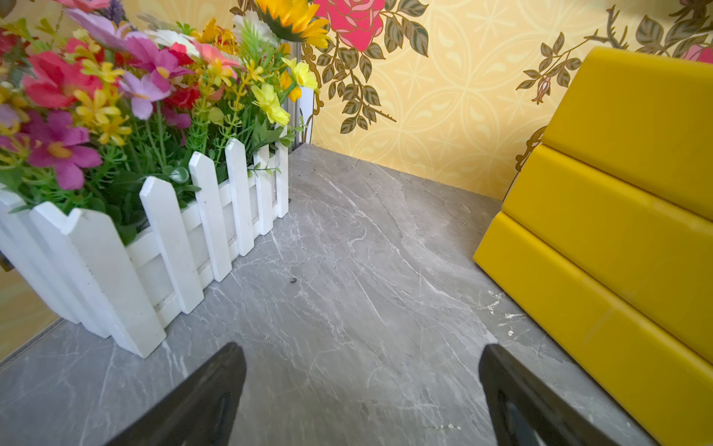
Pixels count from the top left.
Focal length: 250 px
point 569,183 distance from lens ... 8 inches.
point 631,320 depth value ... 8 inches.
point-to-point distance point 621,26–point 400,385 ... 21 inches.
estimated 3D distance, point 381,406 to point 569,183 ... 9 inches.
